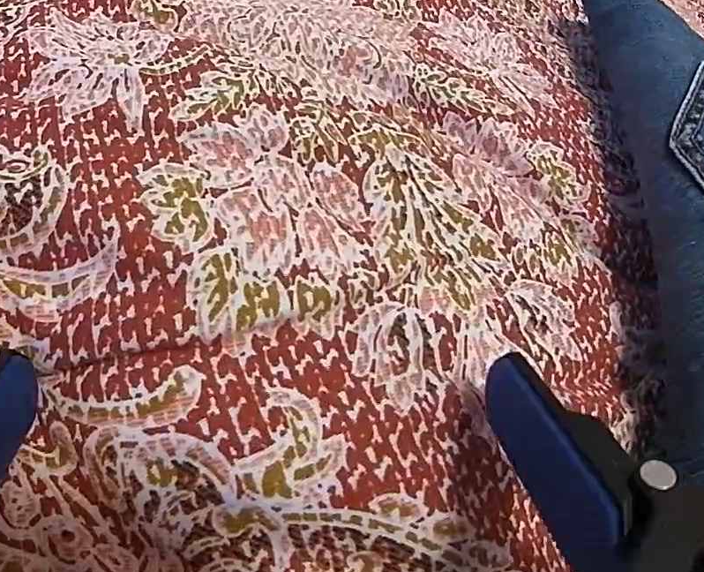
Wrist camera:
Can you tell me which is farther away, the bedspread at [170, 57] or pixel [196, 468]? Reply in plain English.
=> Measured from the camera, the farther of the bedspread at [170, 57] and pixel [196, 468] is the bedspread at [170, 57].
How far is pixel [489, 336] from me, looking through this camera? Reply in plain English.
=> In this image, the depth of pixel [489, 336] is roughly 0.135m.
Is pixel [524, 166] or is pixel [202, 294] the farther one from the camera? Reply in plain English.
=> Of pixel [524, 166] and pixel [202, 294], the more distant from the viewpoint is pixel [524, 166].
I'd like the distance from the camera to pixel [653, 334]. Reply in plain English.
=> Pixel [653, 334] lies at roughly 0.157m from the camera.
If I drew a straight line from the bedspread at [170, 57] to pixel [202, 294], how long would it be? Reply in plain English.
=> The real-world distance between the bedspread at [170, 57] and pixel [202, 294] is approximately 0.073m.
